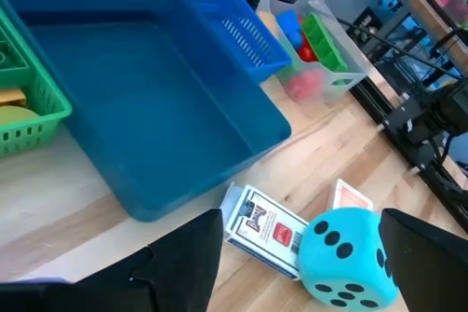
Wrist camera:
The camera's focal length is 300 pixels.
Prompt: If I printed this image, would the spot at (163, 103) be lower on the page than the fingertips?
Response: no

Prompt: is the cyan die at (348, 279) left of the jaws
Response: no

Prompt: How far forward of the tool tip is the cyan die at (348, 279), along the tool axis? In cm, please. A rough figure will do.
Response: 12

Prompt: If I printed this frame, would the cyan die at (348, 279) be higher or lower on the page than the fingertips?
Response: lower

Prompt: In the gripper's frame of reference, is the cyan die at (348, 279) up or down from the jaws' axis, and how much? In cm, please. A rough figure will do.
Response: down 13

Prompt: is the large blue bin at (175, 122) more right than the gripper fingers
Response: no

